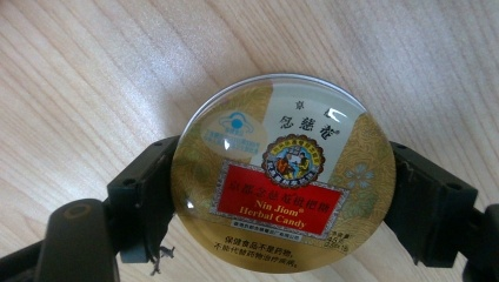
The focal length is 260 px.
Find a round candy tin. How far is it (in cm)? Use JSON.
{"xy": [283, 169], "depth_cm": 7.3}
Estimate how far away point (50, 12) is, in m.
0.083
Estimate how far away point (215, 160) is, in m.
0.073
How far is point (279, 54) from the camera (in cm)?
8.6
